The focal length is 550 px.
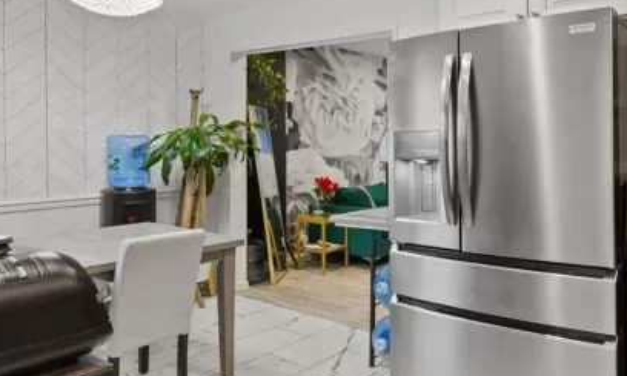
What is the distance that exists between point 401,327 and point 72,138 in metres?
3.01

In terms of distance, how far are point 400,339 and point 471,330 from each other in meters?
0.40

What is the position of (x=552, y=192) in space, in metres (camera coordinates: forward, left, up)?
(2.00, -0.92, -0.02)

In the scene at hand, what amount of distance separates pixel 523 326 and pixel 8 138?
3.57m

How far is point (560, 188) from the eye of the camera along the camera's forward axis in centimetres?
198

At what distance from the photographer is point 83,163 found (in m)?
4.44

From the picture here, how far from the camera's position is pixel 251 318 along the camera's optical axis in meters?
4.26

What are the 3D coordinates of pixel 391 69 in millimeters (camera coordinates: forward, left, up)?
(2467, -364, 549)

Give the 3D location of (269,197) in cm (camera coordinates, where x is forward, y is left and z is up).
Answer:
(551, 40, -8)

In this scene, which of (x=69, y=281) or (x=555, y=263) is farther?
(x=555, y=263)

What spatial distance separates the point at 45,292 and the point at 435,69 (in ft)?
5.62

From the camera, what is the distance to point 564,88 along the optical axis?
6.36 ft

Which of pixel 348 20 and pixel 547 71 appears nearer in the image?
pixel 547 71

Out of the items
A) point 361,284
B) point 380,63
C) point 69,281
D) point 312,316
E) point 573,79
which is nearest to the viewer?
point 69,281

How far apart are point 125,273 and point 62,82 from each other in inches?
89.3

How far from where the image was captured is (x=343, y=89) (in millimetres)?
6494

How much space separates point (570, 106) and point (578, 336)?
87cm

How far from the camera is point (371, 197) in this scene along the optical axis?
597 cm

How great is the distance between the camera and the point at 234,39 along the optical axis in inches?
185

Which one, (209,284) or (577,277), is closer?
(577,277)

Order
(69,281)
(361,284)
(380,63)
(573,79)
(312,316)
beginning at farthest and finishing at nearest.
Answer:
(380,63) → (361,284) → (312,316) → (573,79) → (69,281)

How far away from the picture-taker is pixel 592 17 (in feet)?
6.05

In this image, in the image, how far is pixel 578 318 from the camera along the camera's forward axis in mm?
1987
